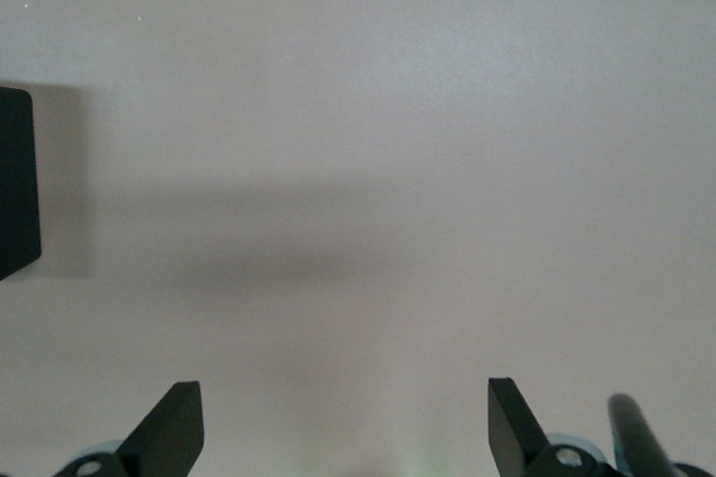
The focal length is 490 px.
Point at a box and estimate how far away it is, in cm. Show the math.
Pixel: (5, 183)
Endpoints: (6, 87), (6, 276)
Span in pixels = 276 − 87 = 189 px
True span ≈ 22.1 cm
Depth = focal length × true span ÷ span in pixels = 490 × 22.1 ÷ 189 = 57.3 cm
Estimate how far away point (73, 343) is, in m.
0.68
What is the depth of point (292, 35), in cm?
58.9
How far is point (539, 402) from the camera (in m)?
0.68
